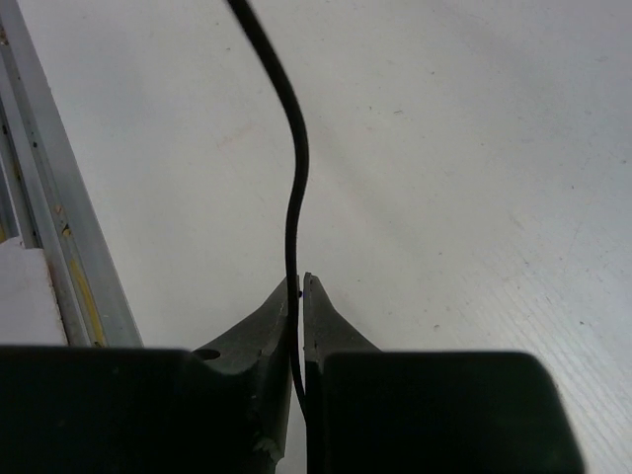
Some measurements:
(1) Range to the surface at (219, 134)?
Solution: 26.1 cm
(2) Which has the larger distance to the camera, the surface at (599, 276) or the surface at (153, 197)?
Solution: The surface at (153, 197)
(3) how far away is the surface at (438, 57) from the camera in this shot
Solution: 28.1 cm
